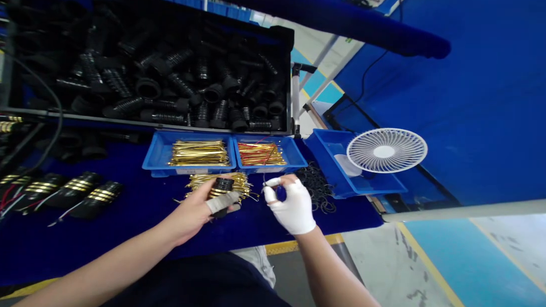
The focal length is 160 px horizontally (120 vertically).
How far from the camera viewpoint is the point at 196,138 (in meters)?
0.41

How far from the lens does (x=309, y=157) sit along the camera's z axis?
0.57m

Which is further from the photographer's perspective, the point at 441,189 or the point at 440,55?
the point at 441,189

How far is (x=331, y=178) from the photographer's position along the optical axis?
0.51 meters

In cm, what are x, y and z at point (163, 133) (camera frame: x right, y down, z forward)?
(-29.6, -7.4, 37.3)

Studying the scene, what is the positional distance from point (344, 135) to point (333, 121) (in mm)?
228

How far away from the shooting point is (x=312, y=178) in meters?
0.48

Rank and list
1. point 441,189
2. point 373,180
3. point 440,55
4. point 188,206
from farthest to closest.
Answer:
point 373,180
point 441,189
point 440,55
point 188,206

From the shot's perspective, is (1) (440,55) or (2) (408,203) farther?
(2) (408,203)

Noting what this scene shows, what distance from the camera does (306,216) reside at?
288mm

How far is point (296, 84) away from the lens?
2.270 feet

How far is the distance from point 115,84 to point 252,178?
421 mm

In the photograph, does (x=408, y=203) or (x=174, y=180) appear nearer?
(x=174, y=180)

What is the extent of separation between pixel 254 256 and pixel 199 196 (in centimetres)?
29.5

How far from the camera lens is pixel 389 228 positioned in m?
1.78

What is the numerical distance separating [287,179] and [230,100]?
32.7 centimetres

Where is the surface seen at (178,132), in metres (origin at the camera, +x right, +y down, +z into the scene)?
(-0.258, -0.077, 0.386)

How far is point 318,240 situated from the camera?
279mm

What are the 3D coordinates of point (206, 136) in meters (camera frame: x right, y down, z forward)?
(-0.192, -0.064, 0.419)

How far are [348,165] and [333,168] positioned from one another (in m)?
0.11

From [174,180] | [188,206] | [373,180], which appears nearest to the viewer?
[188,206]

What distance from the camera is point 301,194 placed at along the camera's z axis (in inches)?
11.31

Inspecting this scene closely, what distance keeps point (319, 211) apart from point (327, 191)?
0.278ft
